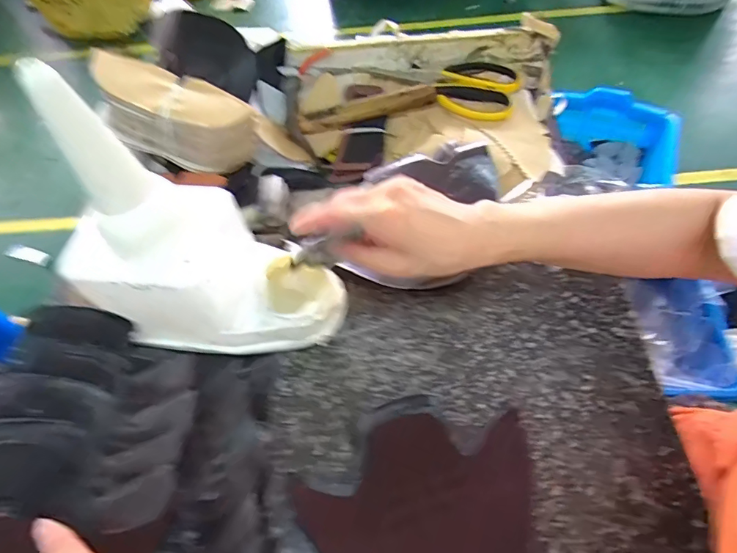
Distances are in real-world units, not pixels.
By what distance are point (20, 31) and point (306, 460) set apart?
225.7 cm

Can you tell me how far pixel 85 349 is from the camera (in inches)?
14.99

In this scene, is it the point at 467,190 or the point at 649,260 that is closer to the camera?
the point at 649,260

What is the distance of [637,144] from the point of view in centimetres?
139.8

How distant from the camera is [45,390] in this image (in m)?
0.35

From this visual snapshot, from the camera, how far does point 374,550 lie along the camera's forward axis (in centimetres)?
34.7

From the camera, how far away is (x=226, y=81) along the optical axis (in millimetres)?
559

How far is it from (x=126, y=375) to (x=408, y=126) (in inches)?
16.33

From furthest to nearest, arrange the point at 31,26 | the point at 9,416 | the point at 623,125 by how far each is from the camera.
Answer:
the point at 31,26 → the point at 623,125 → the point at 9,416

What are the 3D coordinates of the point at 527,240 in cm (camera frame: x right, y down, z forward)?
(12.0, -2.7, 34.4)

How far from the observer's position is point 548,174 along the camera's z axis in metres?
0.51

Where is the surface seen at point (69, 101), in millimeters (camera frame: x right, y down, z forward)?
(-179, -105, 274)

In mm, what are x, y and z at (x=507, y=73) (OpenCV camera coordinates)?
(180, -263, 593)

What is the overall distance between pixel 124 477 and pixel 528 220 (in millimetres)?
375

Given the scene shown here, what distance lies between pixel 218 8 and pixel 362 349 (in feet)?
6.61

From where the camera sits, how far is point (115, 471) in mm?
363

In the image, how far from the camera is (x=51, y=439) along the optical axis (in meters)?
0.34

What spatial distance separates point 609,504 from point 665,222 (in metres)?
0.22

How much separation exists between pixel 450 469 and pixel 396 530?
0.06 meters

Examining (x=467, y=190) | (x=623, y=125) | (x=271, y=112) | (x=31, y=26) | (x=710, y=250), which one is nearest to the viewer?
(x=710, y=250)

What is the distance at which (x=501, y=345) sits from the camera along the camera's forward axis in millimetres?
429

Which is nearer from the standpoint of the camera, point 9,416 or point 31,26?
point 9,416

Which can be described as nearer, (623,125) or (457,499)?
(457,499)
